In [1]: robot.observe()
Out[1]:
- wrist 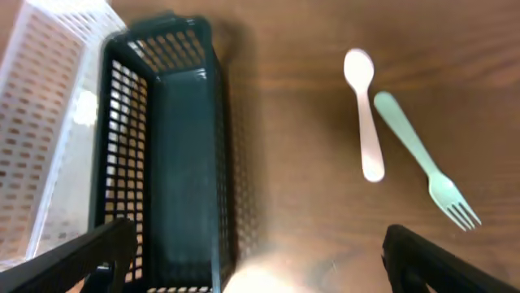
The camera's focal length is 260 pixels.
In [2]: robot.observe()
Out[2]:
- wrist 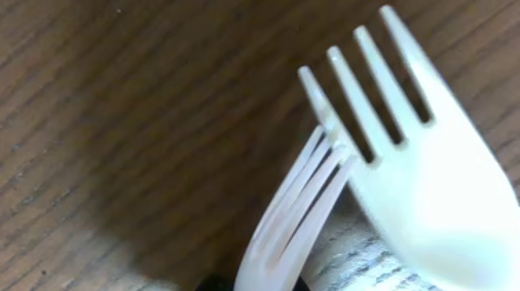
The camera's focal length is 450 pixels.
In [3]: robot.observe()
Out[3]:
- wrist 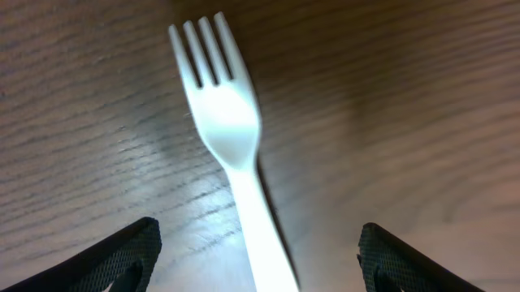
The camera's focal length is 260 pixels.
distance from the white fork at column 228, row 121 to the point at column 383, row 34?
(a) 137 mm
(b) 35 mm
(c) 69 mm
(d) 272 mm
c

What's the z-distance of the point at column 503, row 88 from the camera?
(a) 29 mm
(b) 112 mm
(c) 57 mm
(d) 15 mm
b

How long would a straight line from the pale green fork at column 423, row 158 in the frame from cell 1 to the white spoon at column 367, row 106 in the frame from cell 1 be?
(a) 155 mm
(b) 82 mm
b

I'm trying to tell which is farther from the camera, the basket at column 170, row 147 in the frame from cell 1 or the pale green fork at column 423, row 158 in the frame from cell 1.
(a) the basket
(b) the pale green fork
a

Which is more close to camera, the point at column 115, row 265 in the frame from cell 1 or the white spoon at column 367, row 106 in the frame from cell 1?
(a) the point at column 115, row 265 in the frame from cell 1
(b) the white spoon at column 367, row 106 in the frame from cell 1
a

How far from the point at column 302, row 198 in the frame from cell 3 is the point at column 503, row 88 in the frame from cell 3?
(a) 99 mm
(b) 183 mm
a

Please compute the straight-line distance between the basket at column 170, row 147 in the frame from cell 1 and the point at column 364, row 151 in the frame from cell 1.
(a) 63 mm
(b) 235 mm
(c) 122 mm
b

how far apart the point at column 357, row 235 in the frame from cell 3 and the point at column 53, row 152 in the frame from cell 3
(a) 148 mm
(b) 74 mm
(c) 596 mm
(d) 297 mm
a

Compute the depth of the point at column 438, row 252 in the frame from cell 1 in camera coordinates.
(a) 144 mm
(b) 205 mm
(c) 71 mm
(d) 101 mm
c

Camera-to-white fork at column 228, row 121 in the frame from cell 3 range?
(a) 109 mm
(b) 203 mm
a

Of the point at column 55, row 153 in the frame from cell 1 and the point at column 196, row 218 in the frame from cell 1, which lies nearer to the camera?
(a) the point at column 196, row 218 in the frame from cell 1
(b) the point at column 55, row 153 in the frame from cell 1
a

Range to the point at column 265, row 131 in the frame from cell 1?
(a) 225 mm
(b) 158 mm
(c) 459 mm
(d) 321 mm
d

